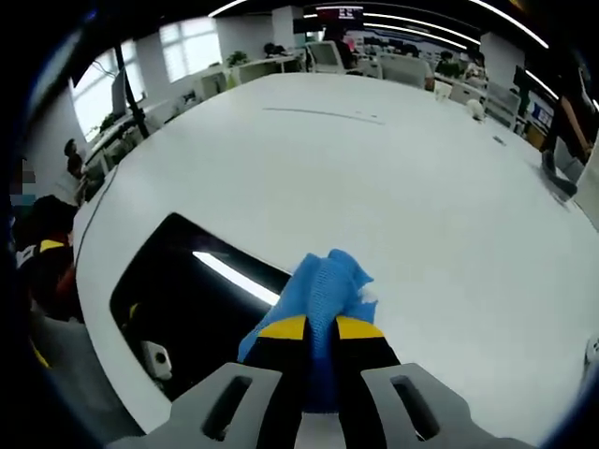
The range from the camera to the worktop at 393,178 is 22.6 centimeters.
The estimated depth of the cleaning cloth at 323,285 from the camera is 11.3 centimeters.
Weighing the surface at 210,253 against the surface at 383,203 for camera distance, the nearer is the surface at 210,253.
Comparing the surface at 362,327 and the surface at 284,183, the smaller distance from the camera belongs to the surface at 362,327.
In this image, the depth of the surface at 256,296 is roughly 14.3 centimeters.
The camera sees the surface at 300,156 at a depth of 26.2 centimeters.
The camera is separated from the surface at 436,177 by 22.7 centimeters.
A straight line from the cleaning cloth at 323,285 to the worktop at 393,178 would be 17.6 centimeters long.
